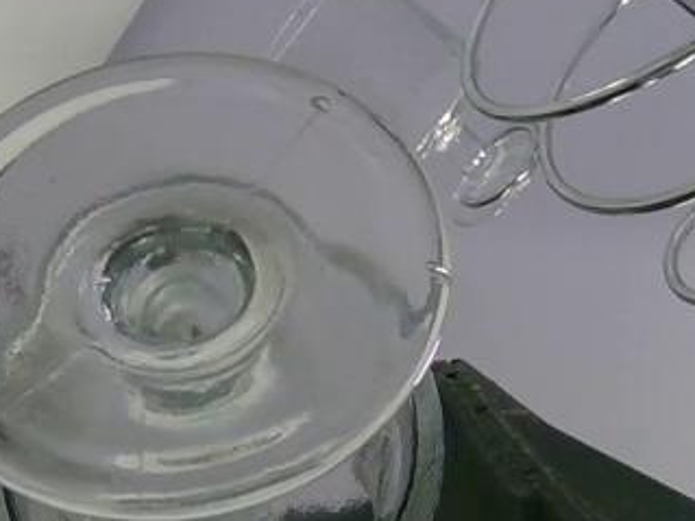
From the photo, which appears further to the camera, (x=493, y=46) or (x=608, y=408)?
(x=608, y=408)

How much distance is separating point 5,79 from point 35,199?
1.484 feet

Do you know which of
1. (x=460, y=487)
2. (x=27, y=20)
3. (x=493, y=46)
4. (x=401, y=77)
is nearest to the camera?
(x=460, y=487)

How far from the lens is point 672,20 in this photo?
884 millimetres

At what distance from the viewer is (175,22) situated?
2.770ft

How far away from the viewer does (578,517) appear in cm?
8.2

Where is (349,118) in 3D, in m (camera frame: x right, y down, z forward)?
(0.000, -0.018, 0.110)

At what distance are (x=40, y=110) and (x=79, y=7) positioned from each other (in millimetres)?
516

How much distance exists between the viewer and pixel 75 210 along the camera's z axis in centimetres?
10.5

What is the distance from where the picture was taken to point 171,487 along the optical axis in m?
0.09

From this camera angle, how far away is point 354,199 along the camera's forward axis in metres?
0.11

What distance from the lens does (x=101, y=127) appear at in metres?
0.11

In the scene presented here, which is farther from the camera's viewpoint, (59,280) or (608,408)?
(608,408)

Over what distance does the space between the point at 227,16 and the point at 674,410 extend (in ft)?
2.14

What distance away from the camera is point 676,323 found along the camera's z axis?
37.12 inches

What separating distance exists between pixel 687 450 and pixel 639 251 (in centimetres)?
26.1

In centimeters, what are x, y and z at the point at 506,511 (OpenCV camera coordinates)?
(1.8, 2.8, 9.8)

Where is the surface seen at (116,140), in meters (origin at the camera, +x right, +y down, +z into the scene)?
(-0.030, -0.015, 0.108)

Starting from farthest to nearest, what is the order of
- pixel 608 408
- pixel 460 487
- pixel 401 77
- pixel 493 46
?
pixel 608 408 > pixel 493 46 > pixel 401 77 > pixel 460 487

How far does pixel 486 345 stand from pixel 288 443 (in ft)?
2.87

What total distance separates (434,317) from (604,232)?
84.3 centimetres

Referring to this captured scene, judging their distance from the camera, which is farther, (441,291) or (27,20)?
(27,20)

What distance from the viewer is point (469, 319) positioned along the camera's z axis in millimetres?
940
